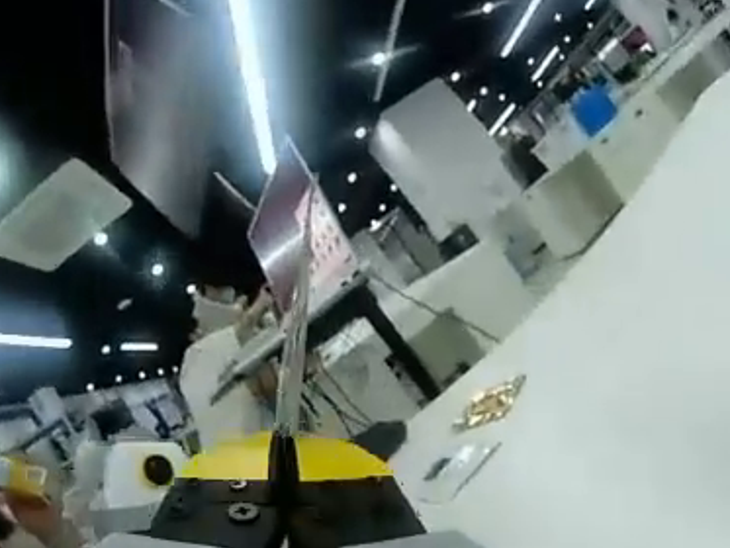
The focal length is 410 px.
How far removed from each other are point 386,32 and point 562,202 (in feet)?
7.425

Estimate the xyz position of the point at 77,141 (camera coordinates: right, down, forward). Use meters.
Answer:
(-1.798, -0.849, 2.068)

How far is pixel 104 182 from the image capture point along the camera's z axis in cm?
237.4

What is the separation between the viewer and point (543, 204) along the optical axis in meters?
3.122

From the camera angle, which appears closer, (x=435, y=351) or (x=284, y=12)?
(x=435, y=351)

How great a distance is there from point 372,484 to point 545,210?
342.3 centimetres

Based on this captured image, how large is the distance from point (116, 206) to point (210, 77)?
105.41 inches

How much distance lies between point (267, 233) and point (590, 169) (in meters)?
2.773

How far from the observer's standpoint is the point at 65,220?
7.684 ft

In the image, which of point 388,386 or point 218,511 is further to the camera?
point 388,386

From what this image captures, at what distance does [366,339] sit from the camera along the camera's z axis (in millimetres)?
1787

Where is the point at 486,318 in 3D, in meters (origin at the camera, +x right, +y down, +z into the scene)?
(0.608, 0.218, 1.995)

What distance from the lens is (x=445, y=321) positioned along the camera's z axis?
196.1cm

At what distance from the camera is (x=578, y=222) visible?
9.722ft

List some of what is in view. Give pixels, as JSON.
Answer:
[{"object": "pouch", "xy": [294, 339]}]

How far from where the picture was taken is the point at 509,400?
13.11 inches

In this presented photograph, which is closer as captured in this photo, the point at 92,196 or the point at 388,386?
the point at 388,386

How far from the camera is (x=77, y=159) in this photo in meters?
2.009
